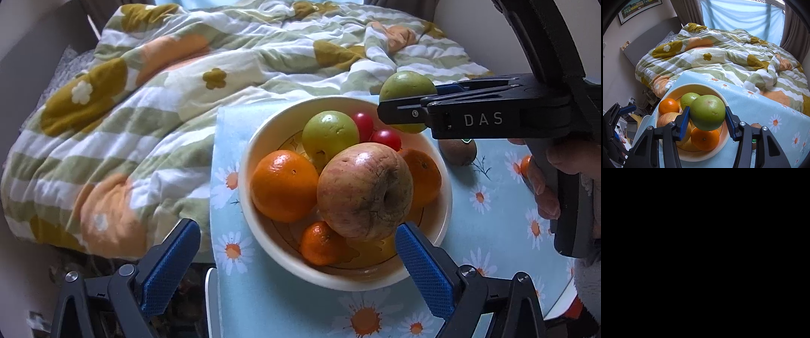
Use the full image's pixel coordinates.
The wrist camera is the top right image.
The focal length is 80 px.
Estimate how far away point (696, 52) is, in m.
0.59
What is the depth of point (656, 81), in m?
0.59
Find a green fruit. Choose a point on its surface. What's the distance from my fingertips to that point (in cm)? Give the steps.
Where the fingertips would meet: pixel (707, 110), depth ≈ 12.9 cm
Green fruit: pixel (707, 112), depth ≈ 8.9 cm
Forward = object depth - fingertip depth = 8.9 - 12.9 = -4.0 cm
Right of the fingertips ≈ 0.0 cm
Down from the fingertips ≈ -0.8 cm
Distance = √(forward² + right² + down²) = √((-4.0)² + 0.0² + (-0.8)²) = 4.1 cm
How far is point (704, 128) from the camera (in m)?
0.10
